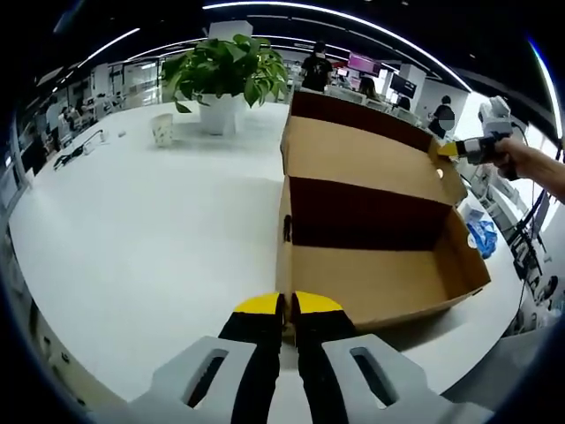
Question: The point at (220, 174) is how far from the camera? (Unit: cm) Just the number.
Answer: 34

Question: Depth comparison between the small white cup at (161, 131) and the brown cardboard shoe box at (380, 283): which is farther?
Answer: small white cup

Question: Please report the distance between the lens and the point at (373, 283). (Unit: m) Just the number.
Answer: 0.20

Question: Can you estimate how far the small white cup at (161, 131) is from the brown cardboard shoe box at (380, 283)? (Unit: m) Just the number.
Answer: 0.57

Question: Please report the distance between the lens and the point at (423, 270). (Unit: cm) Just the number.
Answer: 22

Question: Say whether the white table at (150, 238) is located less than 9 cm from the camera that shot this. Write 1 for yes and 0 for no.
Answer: 0

